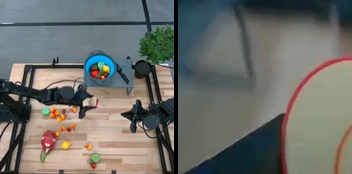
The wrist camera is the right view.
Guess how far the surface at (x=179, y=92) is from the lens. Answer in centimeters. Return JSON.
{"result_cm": 45.6}
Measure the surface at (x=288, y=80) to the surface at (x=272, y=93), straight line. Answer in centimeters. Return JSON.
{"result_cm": 2.8}
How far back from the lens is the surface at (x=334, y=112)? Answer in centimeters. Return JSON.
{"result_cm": 8.7}
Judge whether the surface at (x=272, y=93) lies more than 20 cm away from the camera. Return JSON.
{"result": true}
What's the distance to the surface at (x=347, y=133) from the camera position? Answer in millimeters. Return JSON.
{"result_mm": 86}
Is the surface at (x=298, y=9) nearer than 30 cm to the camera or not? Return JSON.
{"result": false}
